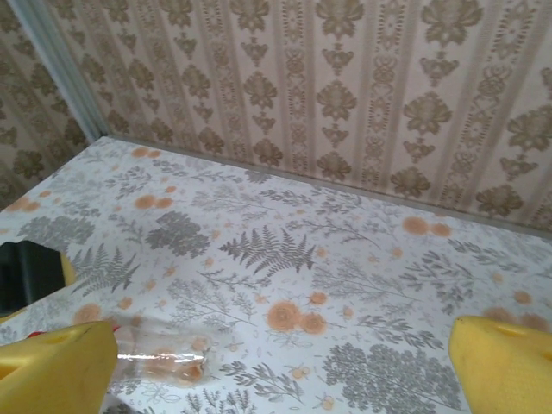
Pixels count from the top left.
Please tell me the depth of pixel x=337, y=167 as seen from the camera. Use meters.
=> About 0.648 m.
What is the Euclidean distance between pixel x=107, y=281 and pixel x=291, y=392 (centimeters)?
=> About 33.6 cm.
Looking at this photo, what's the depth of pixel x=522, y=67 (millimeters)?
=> About 415 mm.
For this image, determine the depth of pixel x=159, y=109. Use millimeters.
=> About 752 mm.
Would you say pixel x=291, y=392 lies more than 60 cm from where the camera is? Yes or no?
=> No.
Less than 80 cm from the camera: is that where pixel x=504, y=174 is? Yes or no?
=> Yes.
